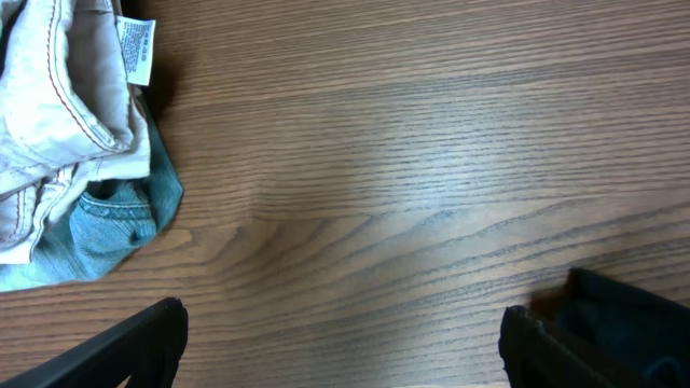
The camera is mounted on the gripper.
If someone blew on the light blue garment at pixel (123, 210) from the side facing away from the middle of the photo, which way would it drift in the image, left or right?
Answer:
right
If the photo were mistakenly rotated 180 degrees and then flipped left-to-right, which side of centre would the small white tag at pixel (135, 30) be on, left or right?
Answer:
left
